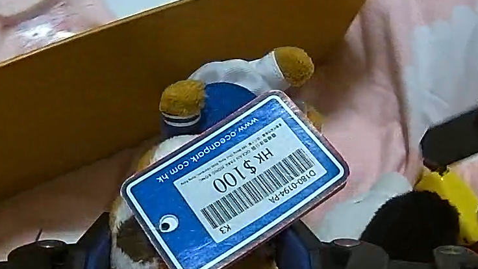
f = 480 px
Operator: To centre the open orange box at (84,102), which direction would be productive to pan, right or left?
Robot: Left
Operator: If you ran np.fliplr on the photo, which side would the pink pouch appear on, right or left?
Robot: Right
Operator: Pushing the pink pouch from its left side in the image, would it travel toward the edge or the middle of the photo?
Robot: The middle
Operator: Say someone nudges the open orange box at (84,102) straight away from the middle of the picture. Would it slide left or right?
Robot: Left
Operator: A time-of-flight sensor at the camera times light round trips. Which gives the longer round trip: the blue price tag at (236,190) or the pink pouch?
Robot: The pink pouch
